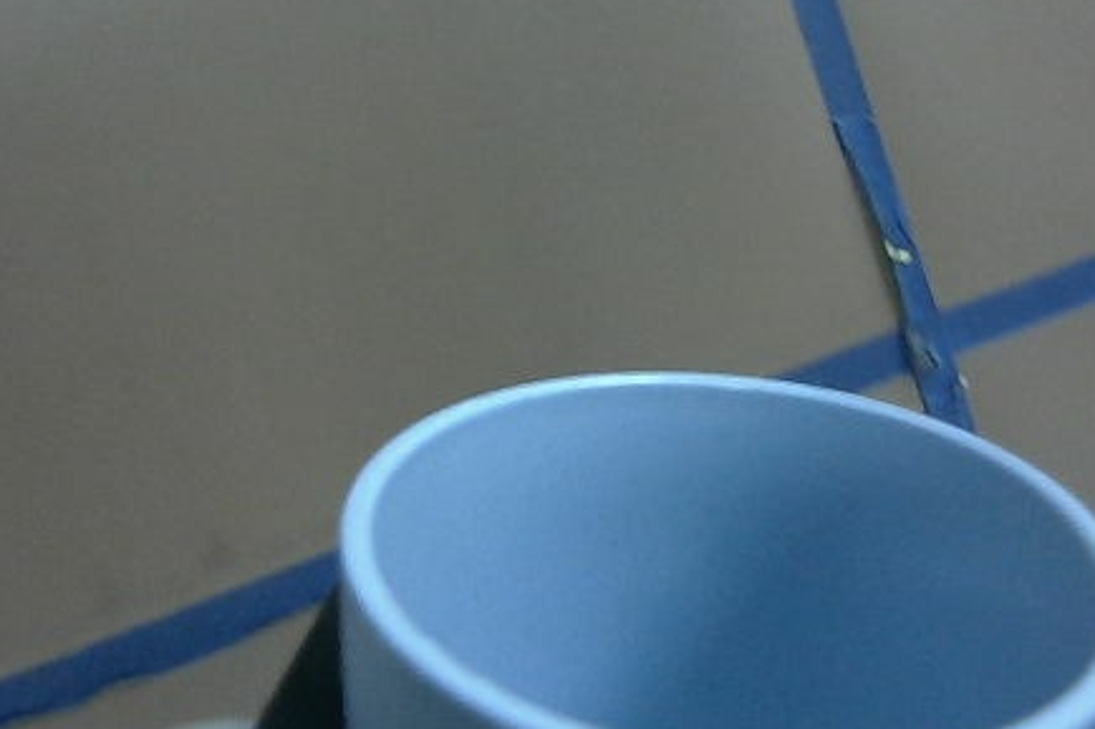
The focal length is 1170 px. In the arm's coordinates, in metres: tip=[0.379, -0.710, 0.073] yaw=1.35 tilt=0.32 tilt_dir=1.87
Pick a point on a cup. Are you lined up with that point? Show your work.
Cup: pixel (639, 578)
Where the gripper would land: (690, 612)
Error right in the picture ~ -0.010 m
Error up in the picture ~ 0.008 m
Picture right, in the arm's axes = (cos(yaw), sin(yaw)) = (cos(1.35), sin(1.35)) = (0.219, 0.976)
Picture up, in the arm's axes = (-sin(yaw), cos(yaw)) = (-0.976, 0.219)
Move = error right * picture right + error up * picture up = -0.010 * (0.219, 0.976) + 0.008 * (-0.976, 0.219) = (-0.010, -0.008) m
Target = tip + move = (0.379, -0.710) + (-0.010, -0.008) = (0.369, -0.718) m
Length of the move = sqrt((-0.010)**2 + (-0.008)**2) = 0.013 m
Lined up (within 0.02 m)? 0.013 < 0.02, so yes
